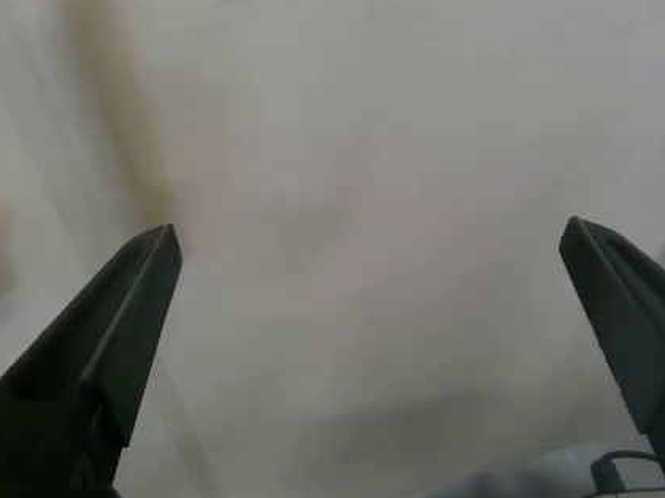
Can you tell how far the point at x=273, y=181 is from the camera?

The depth is 10.6 inches.

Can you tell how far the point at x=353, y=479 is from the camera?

Around 24.2 inches.

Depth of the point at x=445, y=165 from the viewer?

Looks like 11.6 inches.

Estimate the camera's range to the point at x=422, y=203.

12.3 inches or so.

